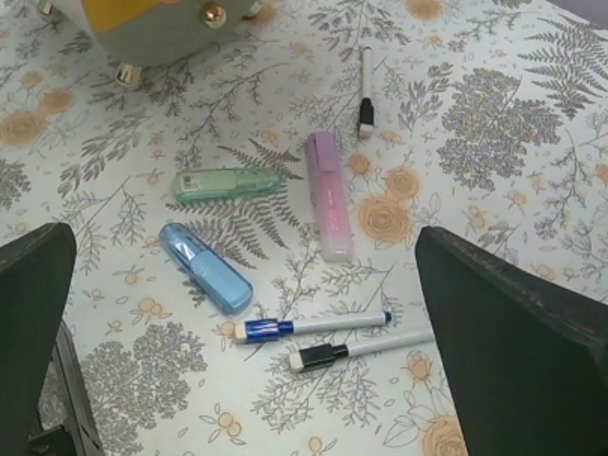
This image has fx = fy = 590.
To get the black pen at (364, 95) farther from the gripper, should someone slide it left or right in the camera image?
1. left 2. right
2. right
Tap the green highlighter at (228, 184) on its side nearest the black pen at (364, 95). Does it scoot left or right as the camera sees it?
1. left 2. right
1. left
